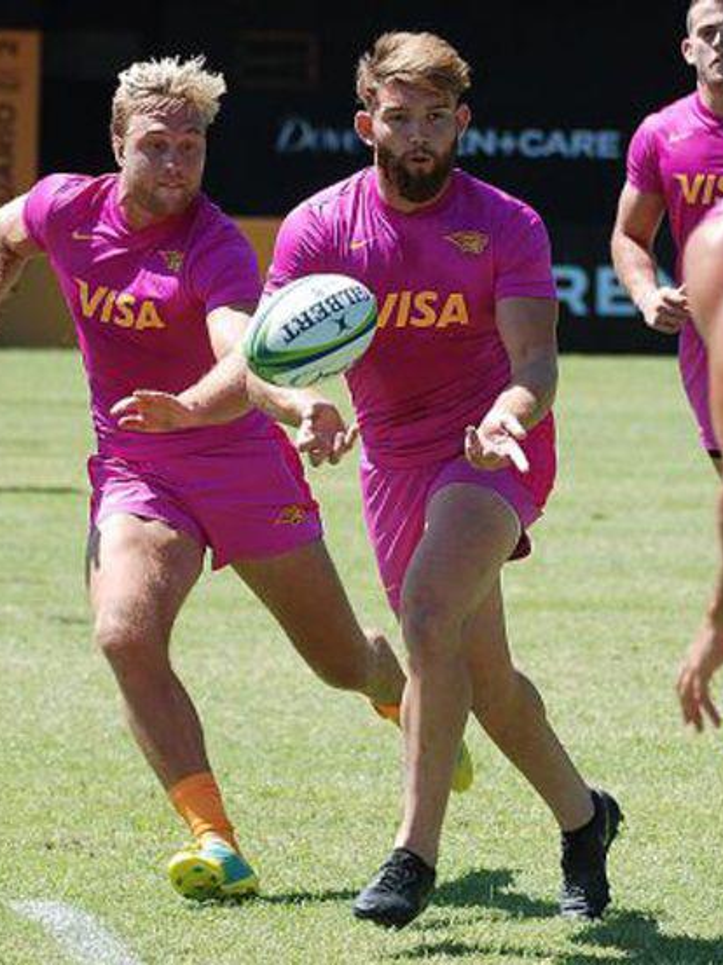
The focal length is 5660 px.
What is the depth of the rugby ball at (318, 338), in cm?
1350.0
